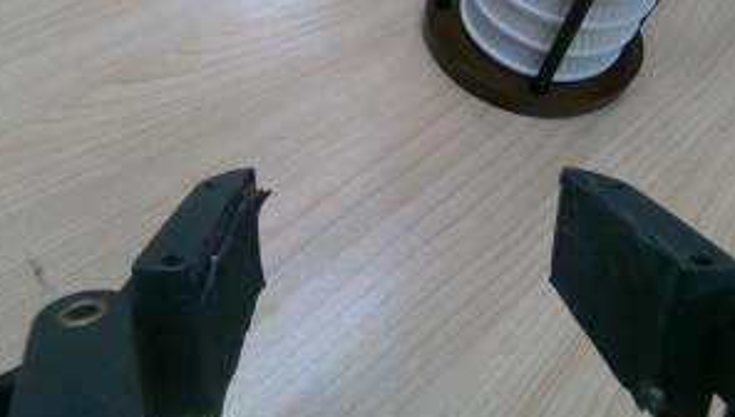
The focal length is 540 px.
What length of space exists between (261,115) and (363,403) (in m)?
0.122

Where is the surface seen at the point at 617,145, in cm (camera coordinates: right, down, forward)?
(11.1, -2.8, 24.1)

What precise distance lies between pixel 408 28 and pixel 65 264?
184mm

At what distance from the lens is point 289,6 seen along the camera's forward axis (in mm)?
262

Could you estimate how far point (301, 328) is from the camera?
18.5cm

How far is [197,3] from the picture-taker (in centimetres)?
25.6

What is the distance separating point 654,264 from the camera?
76 mm

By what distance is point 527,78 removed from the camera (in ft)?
0.786

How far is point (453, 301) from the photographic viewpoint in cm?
19.6

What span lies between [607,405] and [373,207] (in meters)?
0.105

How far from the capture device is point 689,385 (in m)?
0.076

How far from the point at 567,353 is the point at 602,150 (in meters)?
0.096

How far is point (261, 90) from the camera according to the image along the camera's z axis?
0.767ft

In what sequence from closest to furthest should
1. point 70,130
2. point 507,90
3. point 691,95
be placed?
1. point 70,130
2. point 507,90
3. point 691,95

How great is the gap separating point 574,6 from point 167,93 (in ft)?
0.551

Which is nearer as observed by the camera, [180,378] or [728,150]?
[180,378]

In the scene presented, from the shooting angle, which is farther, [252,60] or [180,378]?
[252,60]

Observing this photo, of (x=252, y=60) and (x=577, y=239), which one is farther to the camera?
(x=252, y=60)

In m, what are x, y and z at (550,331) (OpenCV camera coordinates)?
(0.064, 0.043, 0.195)

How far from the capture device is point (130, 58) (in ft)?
0.769

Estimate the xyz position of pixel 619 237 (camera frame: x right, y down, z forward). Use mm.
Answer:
(39, 4, 84)

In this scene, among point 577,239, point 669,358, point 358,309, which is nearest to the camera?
point 669,358
